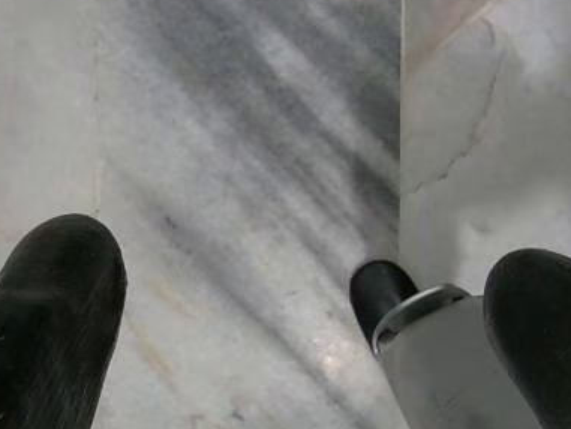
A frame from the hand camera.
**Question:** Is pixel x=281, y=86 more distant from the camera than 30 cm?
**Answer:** yes

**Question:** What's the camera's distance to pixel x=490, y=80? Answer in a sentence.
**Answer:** Along the camera's viewing axis, pixel x=490, y=80 is 61.2 cm out.

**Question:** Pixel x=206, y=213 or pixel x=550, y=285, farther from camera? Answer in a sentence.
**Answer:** Of the two, pixel x=206, y=213 and pixel x=550, y=285, the farther is pixel x=206, y=213.

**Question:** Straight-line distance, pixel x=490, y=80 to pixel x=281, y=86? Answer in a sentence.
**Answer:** A straight line from pixel x=490, y=80 to pixel x=281, y=86 would be 20.8 cm long.

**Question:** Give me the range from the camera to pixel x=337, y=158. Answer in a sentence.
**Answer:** Pixel x=337, y=158 sits 62.6 cm from the camera.

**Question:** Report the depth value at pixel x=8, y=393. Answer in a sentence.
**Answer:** Measured from the camera, pixel x=8, y=393 is 6.1 cm away.

